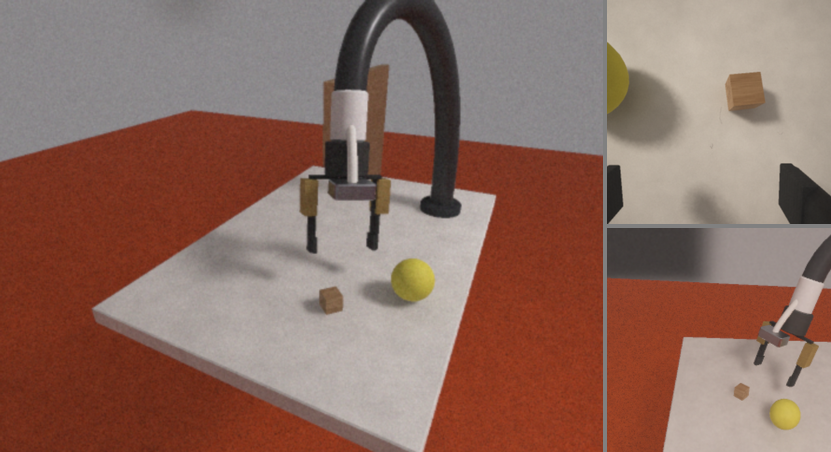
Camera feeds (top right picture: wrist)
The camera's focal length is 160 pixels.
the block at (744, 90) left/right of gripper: right
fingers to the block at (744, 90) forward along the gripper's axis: 4.8cm
